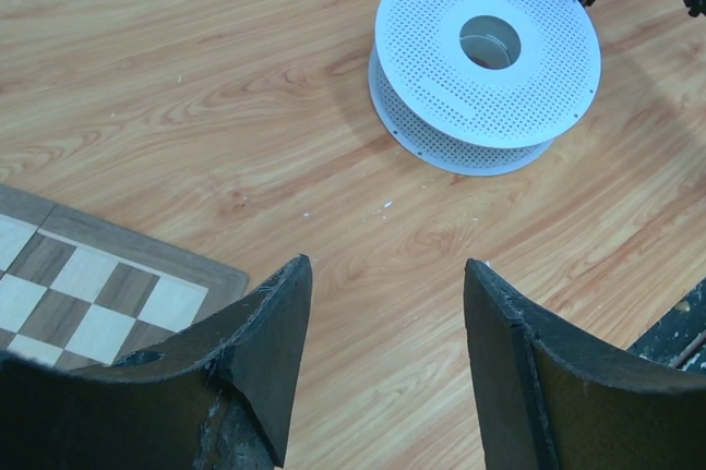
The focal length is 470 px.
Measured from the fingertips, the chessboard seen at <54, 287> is 26.6 centimetres away.
